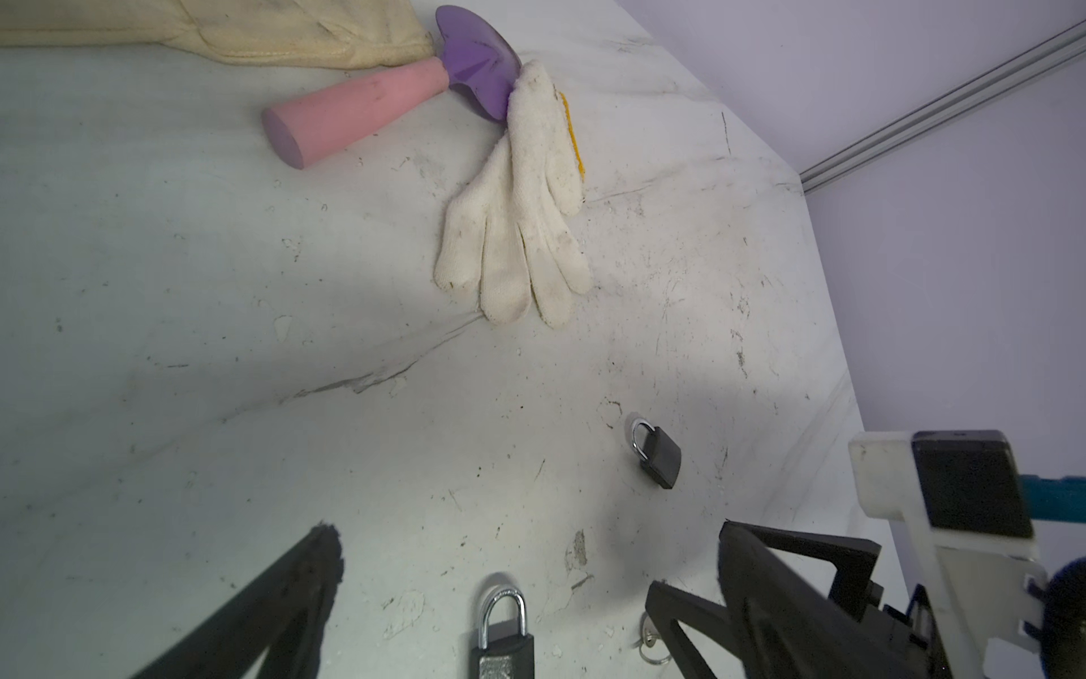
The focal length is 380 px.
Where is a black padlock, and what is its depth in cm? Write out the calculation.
Location: (662, 456)
Endpoints: (631, 428), (677, 474)
Span in the image = sqrt((677 - 631)^2 + (474 - 428)^2) = 65 px
Physical span ≈ 4.5 cm
Depth = focal length * physical span / span in the image = 380 * 4.5 / 65 = 26.3 cm
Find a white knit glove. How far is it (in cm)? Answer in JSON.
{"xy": [507, 244], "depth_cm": 24.1}
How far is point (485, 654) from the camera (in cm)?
17.4
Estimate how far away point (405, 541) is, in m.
0.176
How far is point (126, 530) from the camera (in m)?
0.128
